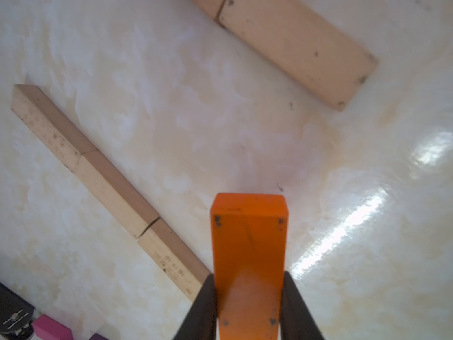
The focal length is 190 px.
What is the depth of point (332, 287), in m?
0.141
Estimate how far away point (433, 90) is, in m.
0.093
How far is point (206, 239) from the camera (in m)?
0.163
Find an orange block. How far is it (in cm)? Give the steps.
Location: (248, 217)
Opposite edges: (214, 270), (283, 270)
Span in pixels = 283 − 214 = 69 px
Real span ≈ 2.9 cm
Depth = focal length × real span ÷ span in pixels = 190 × 2.9 ÷ 69 = 8.0 cm
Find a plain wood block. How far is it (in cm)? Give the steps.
Location: (96, 172)
Opposite edges: (81, 156), (147, 226)
Span in pixels = √((147 − 81)² + (226 − 156)²) = 96 px
Real span ≈ 7.5 cm
Depth = focal length × real span ÷ span in pixels = 190 × 7.5 ÷ 96 = 14.8 cm
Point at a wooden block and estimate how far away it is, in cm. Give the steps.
Location: (33, 106)
Opposite edges: (36, 136), (61, 112)
Span in pixels = √((61 − 36)² + (136 − 112)²) = 35 px
Real span ≈ 2.8 cm
Depth = focal length × real span ÷ span in pixels = 190 × 2.8 ÷ 35 = 15.2 cm
